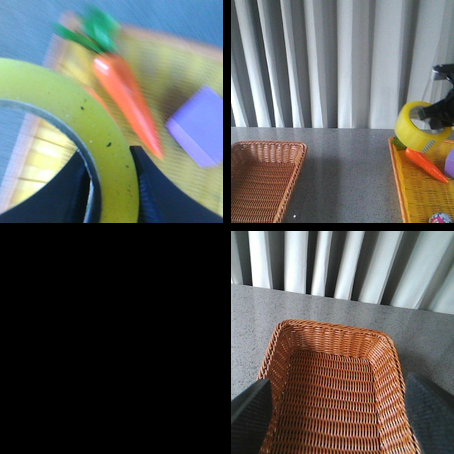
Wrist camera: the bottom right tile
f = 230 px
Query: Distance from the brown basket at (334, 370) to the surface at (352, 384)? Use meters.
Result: 0.046 m
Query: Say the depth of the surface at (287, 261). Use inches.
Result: Looks like 24.2 in.
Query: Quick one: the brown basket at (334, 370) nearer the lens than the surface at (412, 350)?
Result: yep
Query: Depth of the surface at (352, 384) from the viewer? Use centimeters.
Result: It's roughly 44.4 cm from the lens.
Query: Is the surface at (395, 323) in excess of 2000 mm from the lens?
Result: nope
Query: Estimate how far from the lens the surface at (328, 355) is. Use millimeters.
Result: Roughly 490 mm from the viewpoint.
